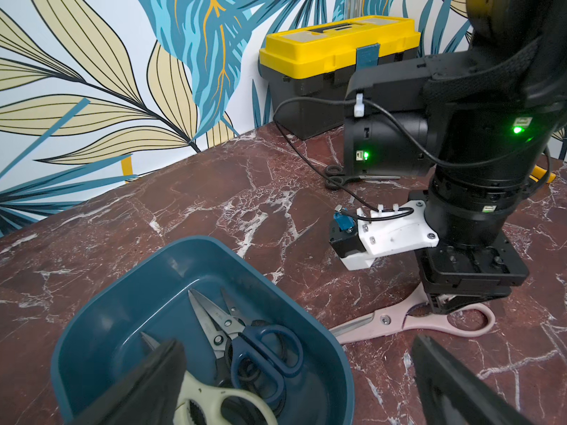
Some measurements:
The distance between the lens and the dark teal storage box at (x=112, y=294) is 0.257 m.
Measured from the camera, the yellow-and-black toolbox at (x=337, y=40) is 0.460 m away.
Between point (x=72, y=326) and point (x=104, y=20), the nearer to the camera turns out to be point (x=72, y=326).
